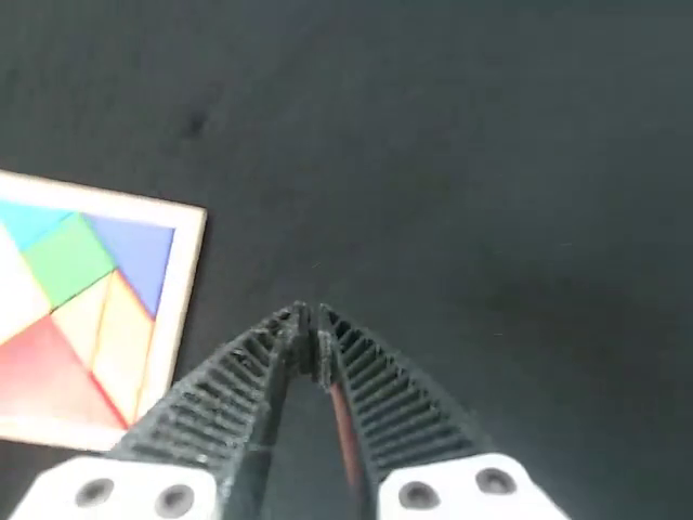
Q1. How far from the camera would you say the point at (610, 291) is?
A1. 27.5 centimeters

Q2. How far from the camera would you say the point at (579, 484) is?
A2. 26.0 centimeters

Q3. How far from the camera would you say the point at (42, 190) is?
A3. 25.7 centimeters

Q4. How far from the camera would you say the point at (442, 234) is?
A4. 27.1 centimeters

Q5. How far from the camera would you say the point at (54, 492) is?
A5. 7.2 centimeters

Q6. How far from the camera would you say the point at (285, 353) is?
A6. 11.4 centimeters

